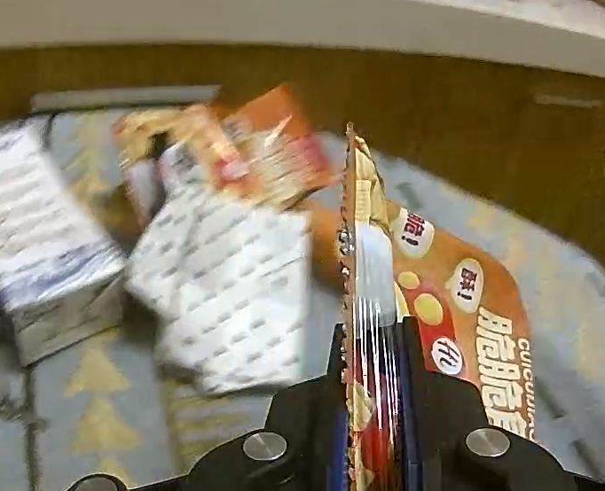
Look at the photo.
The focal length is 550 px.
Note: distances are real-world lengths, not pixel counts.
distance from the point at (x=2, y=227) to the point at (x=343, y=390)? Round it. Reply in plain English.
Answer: About 20 cm.
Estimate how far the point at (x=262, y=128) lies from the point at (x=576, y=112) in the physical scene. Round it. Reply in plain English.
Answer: That's roughly 51 cm.
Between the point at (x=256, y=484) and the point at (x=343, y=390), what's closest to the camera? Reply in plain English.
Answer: Looks like the point at (x=256, y=484).
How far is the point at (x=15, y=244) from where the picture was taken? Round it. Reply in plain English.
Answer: Approximately 22 cm.
